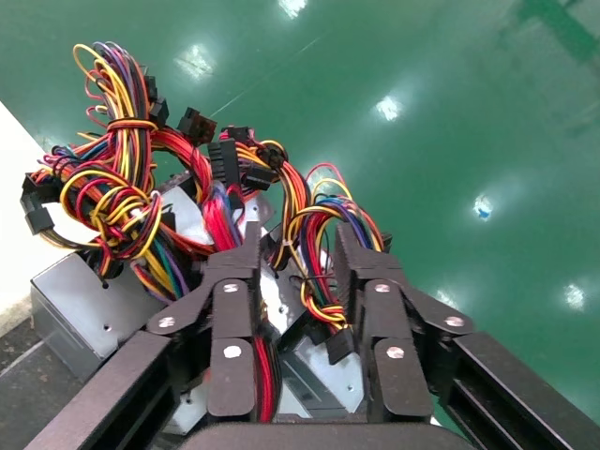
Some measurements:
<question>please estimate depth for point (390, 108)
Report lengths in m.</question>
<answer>2.04</answer>
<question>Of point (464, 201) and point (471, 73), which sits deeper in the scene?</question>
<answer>point (471, 73)</answer>
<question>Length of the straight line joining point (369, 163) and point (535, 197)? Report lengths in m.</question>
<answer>1.02</answer>
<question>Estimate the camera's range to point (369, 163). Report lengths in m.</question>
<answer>1.83</answer>
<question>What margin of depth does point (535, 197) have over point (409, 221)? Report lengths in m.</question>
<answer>0.45</answer>
